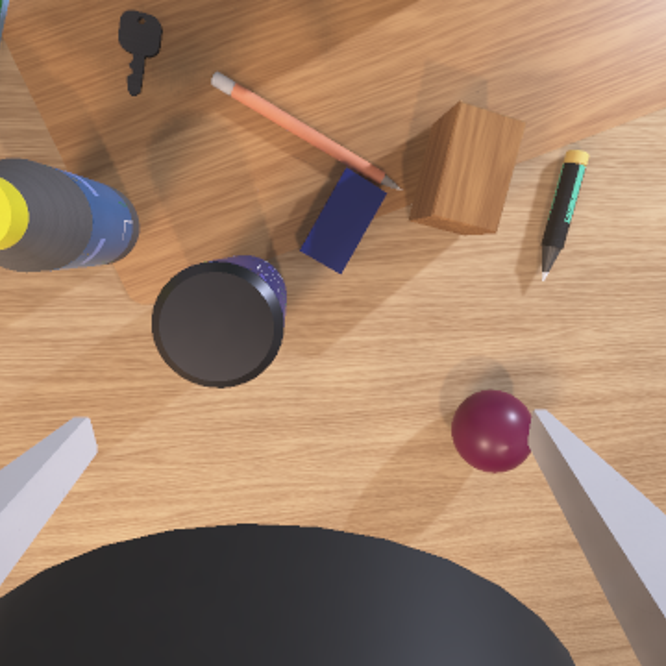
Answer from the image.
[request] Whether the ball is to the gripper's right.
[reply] yes
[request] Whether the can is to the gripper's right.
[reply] no
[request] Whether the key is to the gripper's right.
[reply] no
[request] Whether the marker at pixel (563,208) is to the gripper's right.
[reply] yes
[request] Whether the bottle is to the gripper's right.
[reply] no
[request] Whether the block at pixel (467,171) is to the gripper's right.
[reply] yes
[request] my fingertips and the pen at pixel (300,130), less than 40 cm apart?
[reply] yes
